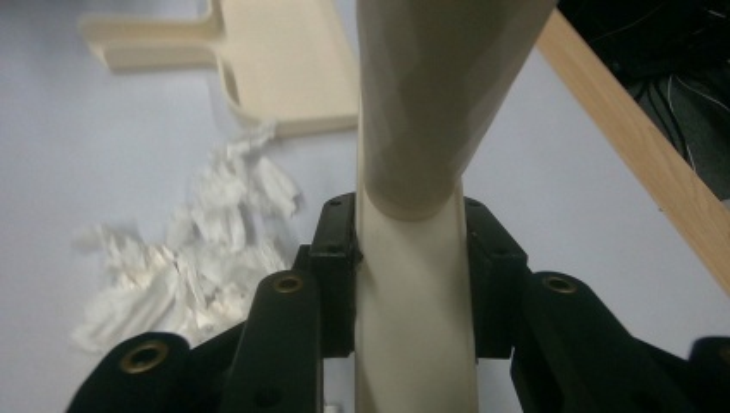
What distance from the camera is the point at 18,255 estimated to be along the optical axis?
0.18 m

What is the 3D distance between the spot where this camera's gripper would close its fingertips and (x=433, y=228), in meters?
0.02

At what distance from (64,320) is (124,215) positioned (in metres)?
0.06

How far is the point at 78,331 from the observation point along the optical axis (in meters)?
0.17

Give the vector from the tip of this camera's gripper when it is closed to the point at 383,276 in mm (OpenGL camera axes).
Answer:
(-5, -9, 28)

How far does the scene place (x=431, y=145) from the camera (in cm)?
6.2

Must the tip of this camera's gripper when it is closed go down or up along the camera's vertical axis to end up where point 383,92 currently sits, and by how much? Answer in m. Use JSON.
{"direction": "up", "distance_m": 0.023}

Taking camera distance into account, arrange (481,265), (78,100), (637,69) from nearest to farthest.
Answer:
(481,265)
(78,100)
(637,69)

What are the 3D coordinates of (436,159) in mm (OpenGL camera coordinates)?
(13, 8, -66)

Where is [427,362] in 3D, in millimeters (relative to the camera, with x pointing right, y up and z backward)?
(13, -32, -77)

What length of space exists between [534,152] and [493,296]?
241mm

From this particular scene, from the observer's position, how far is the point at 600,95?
36.8 centimetres

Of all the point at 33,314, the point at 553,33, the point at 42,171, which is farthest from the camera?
the point at 553,33

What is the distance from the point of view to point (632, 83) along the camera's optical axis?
146.4 centimetres

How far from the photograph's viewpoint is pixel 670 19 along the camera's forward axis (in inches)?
48.59

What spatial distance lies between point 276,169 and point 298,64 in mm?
95

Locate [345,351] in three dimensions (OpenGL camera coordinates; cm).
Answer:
(-0.4, -3.1, -8.0)

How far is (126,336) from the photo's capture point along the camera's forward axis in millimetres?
177

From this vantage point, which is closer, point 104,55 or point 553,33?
point 104,55

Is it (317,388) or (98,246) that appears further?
(98,246)

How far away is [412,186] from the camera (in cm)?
7.6

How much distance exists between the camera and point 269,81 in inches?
10.55

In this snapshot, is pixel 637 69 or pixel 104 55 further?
pixel 637 69

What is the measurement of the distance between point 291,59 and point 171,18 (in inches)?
3.87

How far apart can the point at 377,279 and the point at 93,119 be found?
23.4cm

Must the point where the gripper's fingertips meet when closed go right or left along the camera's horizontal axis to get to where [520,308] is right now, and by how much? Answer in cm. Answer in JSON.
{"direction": "right", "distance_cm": 2.2}

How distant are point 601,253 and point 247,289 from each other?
0.23 m
